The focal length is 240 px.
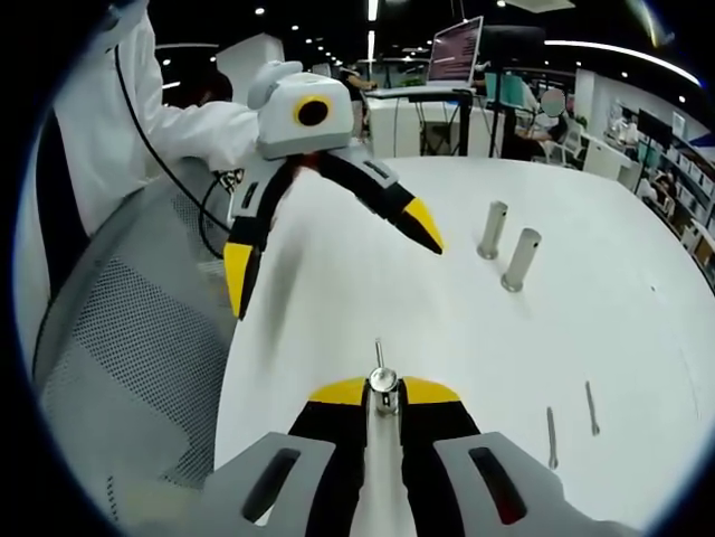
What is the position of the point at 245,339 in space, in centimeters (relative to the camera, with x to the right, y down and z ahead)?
(-11.9, 6.0, 19.8)

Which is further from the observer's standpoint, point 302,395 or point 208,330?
point 208,330

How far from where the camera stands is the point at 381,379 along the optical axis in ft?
0.365

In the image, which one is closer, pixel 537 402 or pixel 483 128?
pixel 537 402

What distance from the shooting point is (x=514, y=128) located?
156.9 centimetres

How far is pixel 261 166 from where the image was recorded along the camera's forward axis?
163 mm

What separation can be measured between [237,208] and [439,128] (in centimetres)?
214.1

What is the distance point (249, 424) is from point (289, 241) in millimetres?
228

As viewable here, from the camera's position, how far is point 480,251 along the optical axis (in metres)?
0.252

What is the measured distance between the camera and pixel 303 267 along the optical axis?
10.33 inches

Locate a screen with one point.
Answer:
(458, 50)

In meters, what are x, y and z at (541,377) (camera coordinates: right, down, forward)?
(0.138, 0.082, 0.146)

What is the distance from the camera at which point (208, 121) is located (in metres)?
0.198

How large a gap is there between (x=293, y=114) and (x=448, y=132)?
2.101 metres

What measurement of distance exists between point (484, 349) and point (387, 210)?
0.139 m

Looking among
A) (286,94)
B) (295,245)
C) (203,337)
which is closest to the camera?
(286,94)

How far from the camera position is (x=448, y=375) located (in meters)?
0.163

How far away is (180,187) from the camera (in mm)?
197
